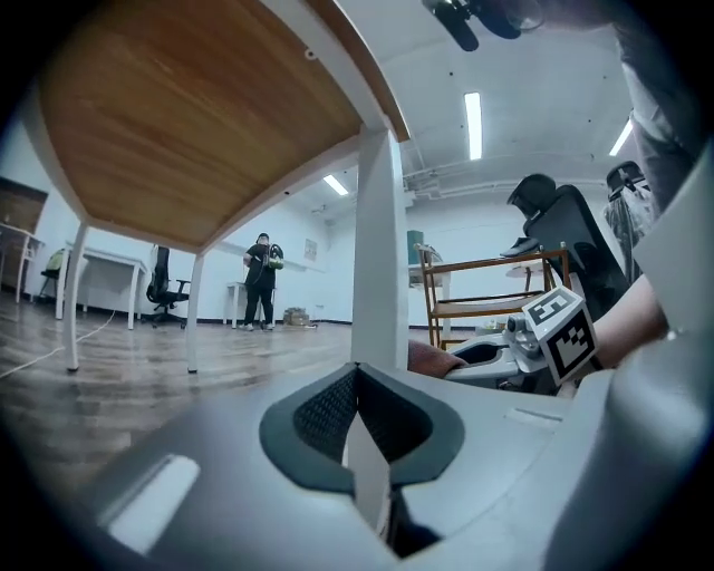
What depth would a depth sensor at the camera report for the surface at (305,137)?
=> 24.5 cm
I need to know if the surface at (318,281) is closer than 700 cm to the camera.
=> Yes
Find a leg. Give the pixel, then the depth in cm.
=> (379,258), 16.9 cm
